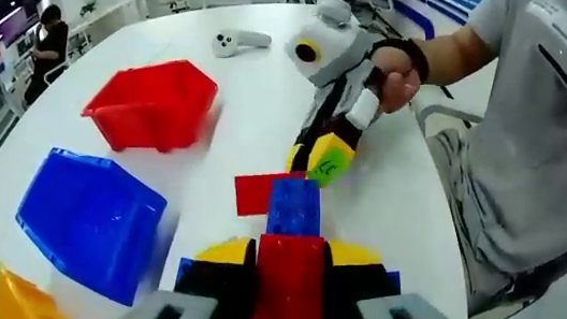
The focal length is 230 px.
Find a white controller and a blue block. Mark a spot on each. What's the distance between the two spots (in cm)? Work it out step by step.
White controller: at (238, 41), depth: about 45.6 cm
Blue block: at (293, 204), depth: about 13.8 cm
Difference across the image: about 27.6 cm
Depth difference = 45.6 - 13.8 = 31.8 cm
Straight-line distance = sqrt(difference across the image^2 + depth difference^2) = sqrt(27.6^2 + 31.8^2) = 42.1 cm
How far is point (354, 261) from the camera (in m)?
0.08
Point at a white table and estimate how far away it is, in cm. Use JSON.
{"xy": [244, 92], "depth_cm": 36.2}
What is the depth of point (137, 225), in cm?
16.1
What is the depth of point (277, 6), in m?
0.80
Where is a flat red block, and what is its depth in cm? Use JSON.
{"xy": [256, 192], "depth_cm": 17.5}
